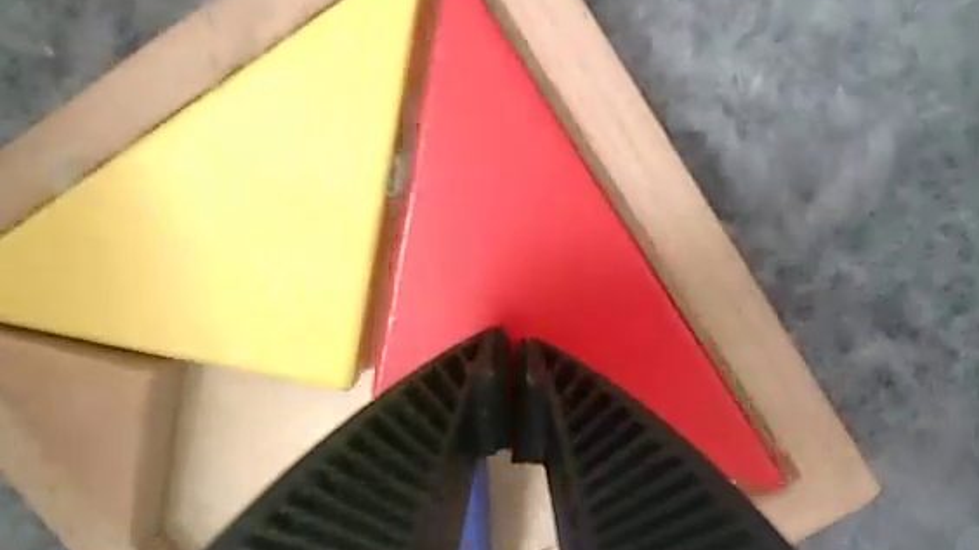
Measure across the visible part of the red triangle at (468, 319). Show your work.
True size ≈ 4.8 cm
Edges: (375, 380), (621, 221)
Size in the image = sqrt((621 - 375)^2 + (380 - 221)^2) = 293 px
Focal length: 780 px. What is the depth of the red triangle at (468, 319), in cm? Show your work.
Distance from the camera = focal length * true size / size in the image = 780 * 4.8 / 293 = 12.8 cm
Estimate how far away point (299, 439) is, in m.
0.14
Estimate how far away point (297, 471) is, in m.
0.09
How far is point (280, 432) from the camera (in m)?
0.14
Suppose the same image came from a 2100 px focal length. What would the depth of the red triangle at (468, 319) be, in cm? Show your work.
Distance from the camera = focal length * true size / size in the image = 2100 * 4.8 / 293 = 34.4 cm
